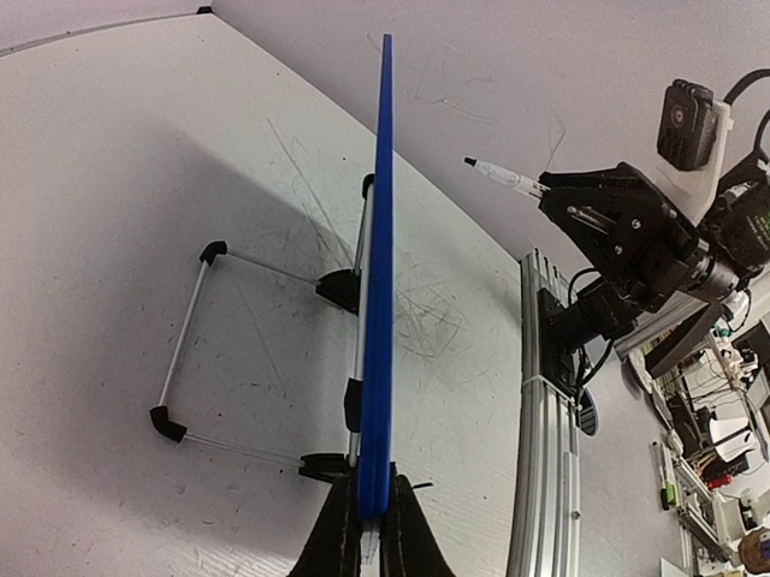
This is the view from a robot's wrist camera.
(1) Needed: the hand-frame displacement taking the fingertips to the white marker at (507, 177). In cm, please. Tell me briefly.
Solution: Head 7.7 cm to the right, 4.4 cm up and 17.0 cm forward.
